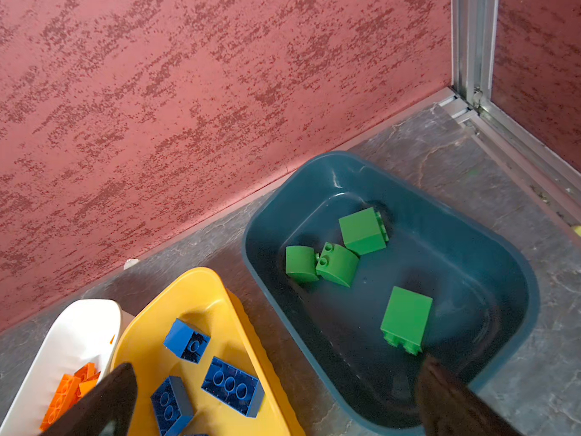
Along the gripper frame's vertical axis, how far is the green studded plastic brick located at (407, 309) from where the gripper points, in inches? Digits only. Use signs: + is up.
-3.5
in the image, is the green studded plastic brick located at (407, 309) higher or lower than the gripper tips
higher
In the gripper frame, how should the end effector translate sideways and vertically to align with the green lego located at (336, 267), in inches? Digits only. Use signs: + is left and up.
-2.7, -3.6
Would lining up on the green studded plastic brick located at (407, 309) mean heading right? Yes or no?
yes
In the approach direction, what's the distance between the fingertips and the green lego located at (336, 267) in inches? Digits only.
7.2
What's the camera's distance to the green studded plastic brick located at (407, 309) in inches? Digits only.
9.6
